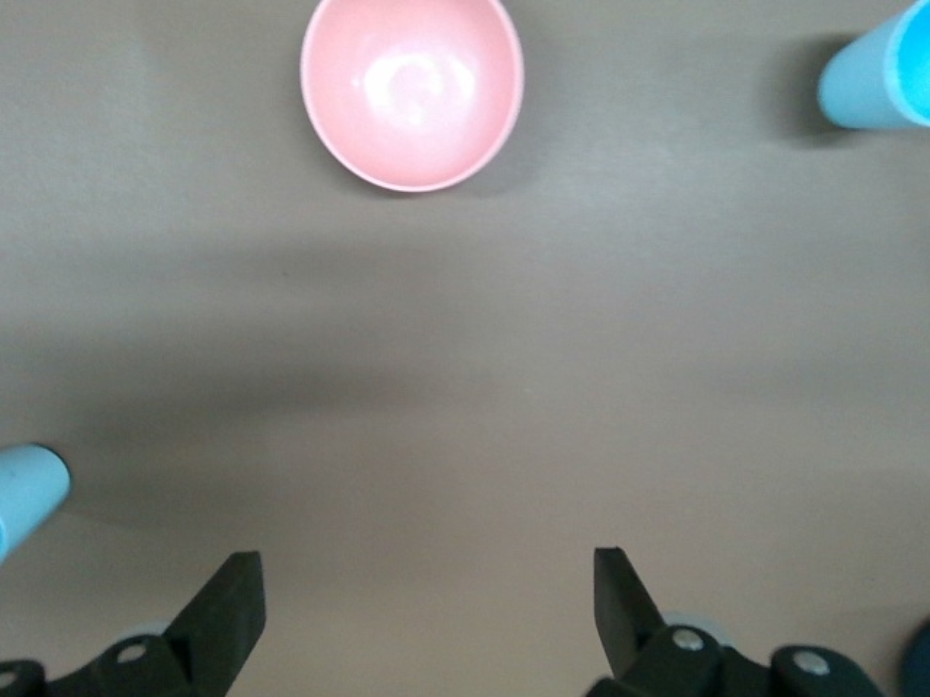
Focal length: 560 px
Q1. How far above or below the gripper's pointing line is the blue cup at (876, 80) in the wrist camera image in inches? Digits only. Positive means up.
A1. 7.9

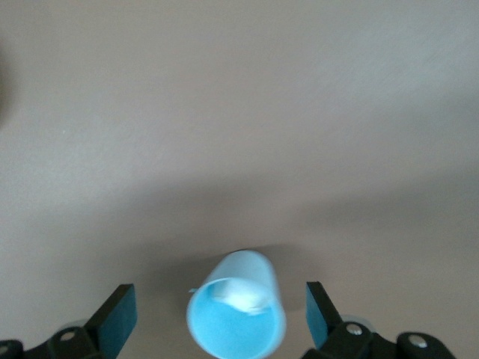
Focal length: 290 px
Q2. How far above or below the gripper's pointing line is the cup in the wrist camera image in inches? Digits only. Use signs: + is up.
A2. -2.9

